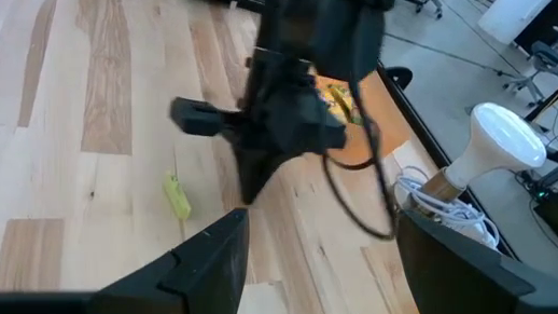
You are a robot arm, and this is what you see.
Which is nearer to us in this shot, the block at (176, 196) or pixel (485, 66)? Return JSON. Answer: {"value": "block at (176, 196)"}
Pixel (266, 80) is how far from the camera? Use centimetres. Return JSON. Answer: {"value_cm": 31.2}
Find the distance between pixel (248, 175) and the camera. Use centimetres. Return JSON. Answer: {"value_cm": 36.0}
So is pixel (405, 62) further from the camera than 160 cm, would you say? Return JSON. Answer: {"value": true}
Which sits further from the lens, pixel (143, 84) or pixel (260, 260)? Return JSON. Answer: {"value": "pixel (143, 84)"}
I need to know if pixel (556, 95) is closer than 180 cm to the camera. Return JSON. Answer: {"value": false}
